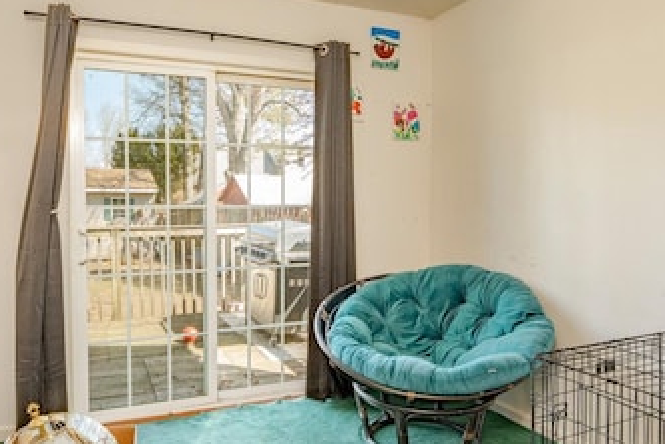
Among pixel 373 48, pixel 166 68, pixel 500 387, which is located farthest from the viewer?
pixel 373 48

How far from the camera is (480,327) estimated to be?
277 centimetres

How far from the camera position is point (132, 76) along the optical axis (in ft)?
8.94

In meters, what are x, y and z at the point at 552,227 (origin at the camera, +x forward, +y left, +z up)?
(2.72, -1.06, -0.03)

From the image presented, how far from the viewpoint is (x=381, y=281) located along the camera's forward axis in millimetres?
3013

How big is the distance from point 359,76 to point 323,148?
57 centimetres

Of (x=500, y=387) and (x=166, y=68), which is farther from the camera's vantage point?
(x=166, y=68)

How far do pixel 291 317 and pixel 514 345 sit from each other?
136 cm

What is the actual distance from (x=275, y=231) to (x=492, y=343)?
1.35m

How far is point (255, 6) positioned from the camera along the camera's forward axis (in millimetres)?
2982

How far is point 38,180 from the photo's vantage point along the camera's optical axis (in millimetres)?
2397

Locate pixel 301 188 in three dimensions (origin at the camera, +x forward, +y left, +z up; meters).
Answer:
(3.23, 0.20, 0.21)

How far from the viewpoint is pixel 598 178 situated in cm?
249

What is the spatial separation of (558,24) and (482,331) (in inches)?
60.2

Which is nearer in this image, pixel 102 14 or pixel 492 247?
pixel 102 14

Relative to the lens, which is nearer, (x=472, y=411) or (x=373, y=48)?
(x=472, y=411)

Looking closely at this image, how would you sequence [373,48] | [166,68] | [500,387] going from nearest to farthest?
[500,387] → [166,68] → [373,48]

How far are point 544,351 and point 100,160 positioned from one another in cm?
227

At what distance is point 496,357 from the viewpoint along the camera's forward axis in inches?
88.6

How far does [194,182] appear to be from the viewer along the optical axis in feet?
9.50

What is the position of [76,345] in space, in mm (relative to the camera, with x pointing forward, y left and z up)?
(2642, 1313, -629)

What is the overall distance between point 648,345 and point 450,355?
820 mm

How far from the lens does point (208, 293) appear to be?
296 cm
